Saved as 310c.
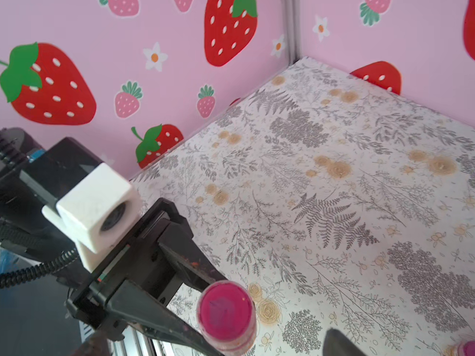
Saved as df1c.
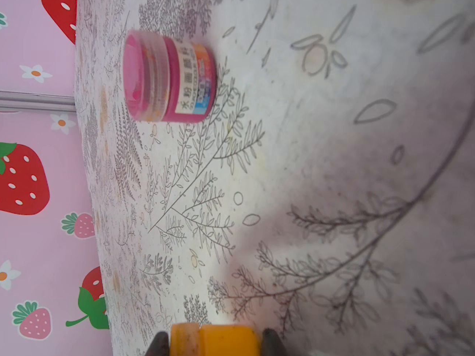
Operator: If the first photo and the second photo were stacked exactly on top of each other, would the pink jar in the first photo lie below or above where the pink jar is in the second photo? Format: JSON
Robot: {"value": "below"}
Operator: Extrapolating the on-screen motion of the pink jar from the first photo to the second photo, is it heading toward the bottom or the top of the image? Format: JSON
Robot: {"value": "the top"}
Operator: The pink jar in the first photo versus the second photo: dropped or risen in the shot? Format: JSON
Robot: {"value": "dropped"}
